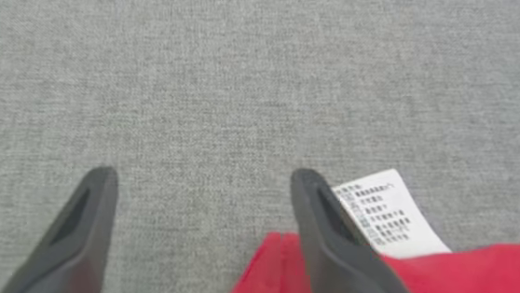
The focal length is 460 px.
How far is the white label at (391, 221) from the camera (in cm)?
13.6
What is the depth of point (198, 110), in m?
0.158
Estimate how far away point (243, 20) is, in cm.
18.1
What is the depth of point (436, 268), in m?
0.127
